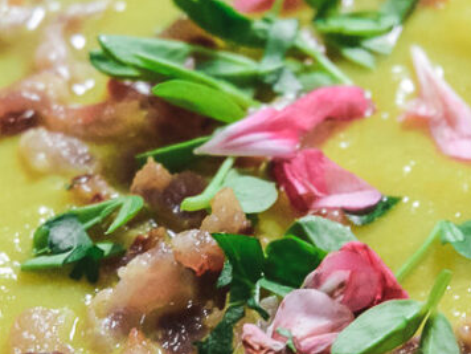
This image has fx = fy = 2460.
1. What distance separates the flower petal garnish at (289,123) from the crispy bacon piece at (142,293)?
3.0 cm.
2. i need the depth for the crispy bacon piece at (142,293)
27.2 cm.
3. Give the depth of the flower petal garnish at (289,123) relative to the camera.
28.8 cm.
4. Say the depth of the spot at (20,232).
28.5 cm.
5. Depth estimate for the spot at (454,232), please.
27.6 cm.
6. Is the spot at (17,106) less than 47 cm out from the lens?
Yes.
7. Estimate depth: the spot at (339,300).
26.6 cm.
